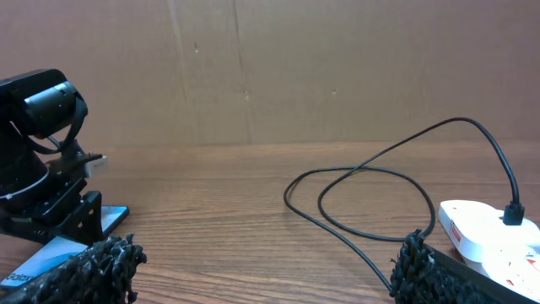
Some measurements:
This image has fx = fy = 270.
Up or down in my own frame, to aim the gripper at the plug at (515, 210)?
Down
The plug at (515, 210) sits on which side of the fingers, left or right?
Right
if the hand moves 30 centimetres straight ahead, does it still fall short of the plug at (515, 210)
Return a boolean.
False
